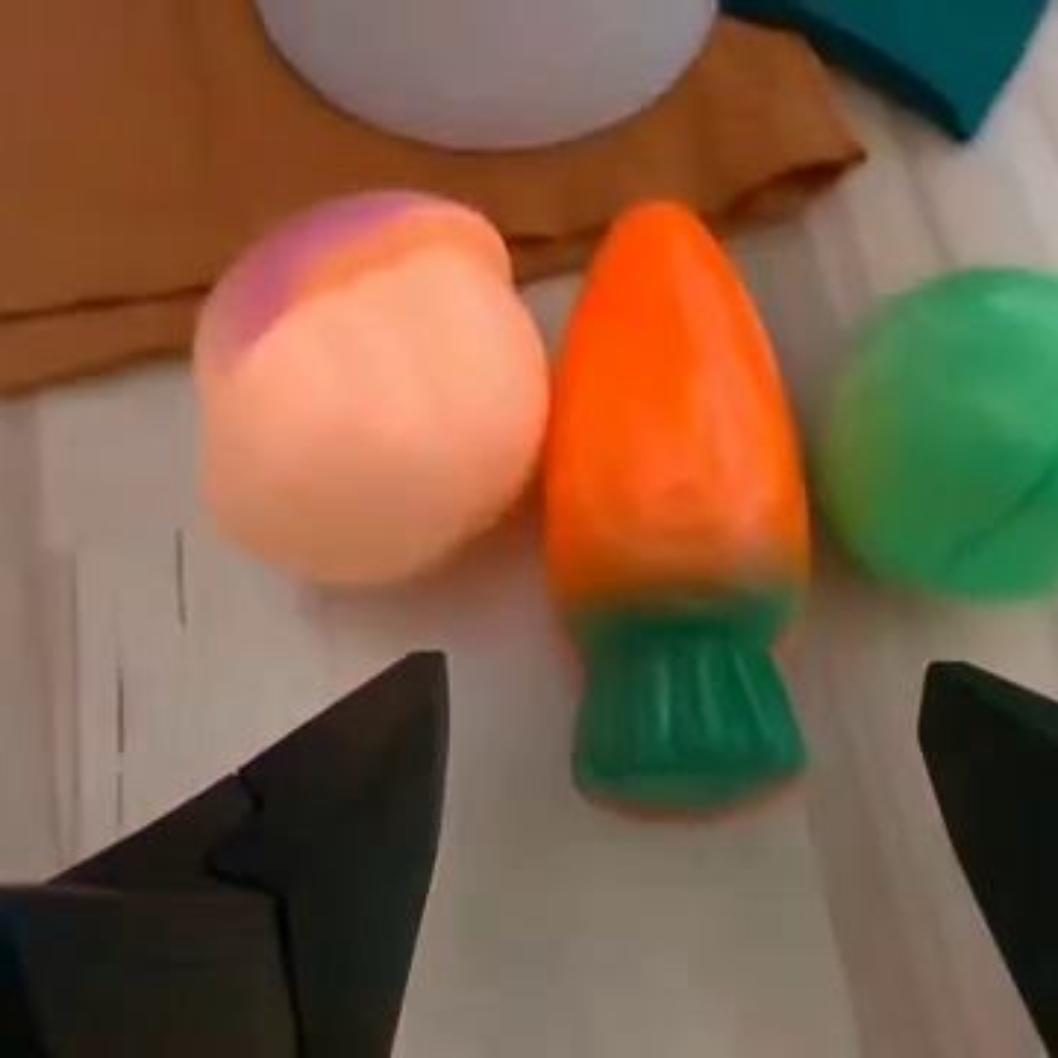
What's the orange carrot's width?
(A) 0.7 inches
(B) 1.4 inches
(B) 1.4 inches
What's the overall length of the orange carrot?
(A) 5.4 inches
(B) 3.6 inches
(B) 3.6 inches
Not the pixel distance, the real one: how far is the orange carrot seen at (677, 442) from the green ball seen at (1003, 433)?
(A) 0.8 inches
(B) 1.7 inches
(B) 1.7 inches
